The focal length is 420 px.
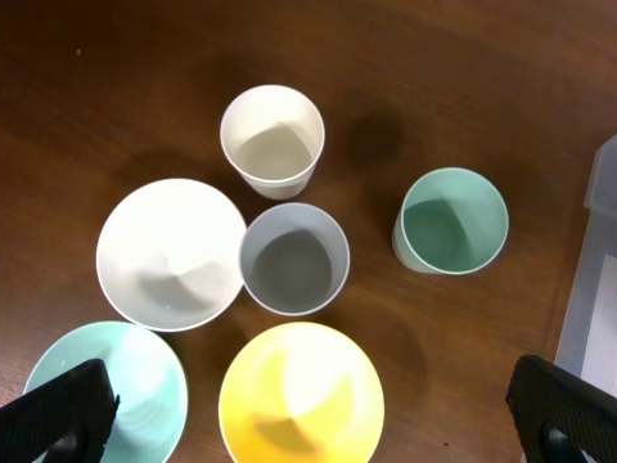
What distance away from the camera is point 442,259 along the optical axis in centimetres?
36.8

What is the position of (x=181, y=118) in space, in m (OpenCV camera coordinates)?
(-0.122, -0.108, 0.404)

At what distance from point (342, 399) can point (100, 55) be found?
0.400m

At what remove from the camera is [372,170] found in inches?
15.40

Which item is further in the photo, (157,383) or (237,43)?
(237,43)

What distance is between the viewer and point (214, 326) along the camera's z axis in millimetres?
362

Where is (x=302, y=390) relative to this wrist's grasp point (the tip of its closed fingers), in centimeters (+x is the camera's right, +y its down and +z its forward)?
(-0.5, 9.8, 25.1)

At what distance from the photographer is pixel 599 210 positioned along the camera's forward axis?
0.379 metres

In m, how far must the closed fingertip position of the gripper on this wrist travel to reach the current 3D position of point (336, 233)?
0.208

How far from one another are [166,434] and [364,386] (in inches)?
6.34

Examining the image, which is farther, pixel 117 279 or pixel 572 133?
pixel 572 133

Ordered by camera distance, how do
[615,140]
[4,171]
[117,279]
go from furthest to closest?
1. [4,171]
2. [615,140]
3. [117,279]

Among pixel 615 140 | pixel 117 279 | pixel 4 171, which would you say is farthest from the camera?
pixel 4 171

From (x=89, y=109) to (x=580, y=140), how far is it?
477 millimetres

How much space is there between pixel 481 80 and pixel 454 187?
0.156 metres

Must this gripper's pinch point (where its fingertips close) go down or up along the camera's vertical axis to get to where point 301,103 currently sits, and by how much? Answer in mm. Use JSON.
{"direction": "up", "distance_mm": 132}

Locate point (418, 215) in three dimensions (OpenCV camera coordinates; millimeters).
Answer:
(98, -14, 371)

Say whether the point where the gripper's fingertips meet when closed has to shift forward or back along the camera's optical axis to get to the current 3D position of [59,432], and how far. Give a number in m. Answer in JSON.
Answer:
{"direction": "back", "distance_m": 0.019}

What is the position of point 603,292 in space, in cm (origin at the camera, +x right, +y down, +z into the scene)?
(26.2, 5.4, 36.3)

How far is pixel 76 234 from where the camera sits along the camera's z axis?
379mm

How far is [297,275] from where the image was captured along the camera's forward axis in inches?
14.43

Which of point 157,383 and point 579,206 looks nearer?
point 157,383

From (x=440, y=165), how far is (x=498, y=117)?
7.8 cm

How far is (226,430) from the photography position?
0.998 ft

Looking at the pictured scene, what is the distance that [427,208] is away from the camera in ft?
1.195

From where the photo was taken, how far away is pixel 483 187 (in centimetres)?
30.4

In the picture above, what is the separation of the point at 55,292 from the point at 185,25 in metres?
0.288
